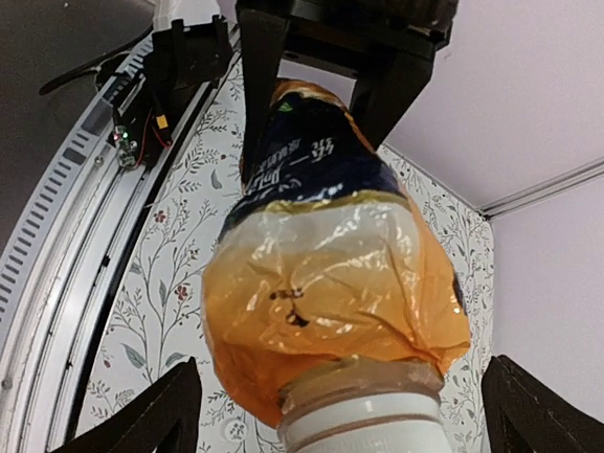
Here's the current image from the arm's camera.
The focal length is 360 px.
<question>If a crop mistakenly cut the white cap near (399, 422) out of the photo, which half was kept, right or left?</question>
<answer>left</answer>
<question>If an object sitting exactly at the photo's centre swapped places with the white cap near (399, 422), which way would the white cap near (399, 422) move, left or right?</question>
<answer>left</answer>
